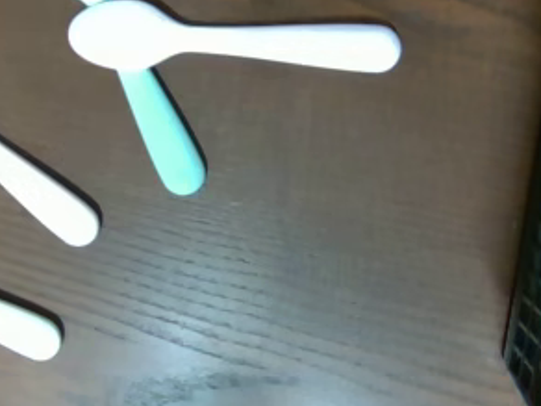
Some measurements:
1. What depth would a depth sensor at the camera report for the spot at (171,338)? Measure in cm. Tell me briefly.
Maybe 31.2 centimeters.
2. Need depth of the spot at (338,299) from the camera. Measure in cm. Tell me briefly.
Close to 30.7 centimeters.
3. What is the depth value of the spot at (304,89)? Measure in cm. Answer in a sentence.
The camera is 29.3 centimeters from the spot at (304,89).
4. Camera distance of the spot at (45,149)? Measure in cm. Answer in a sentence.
The camera is 30.0 centimeters from the spot at (45,149).
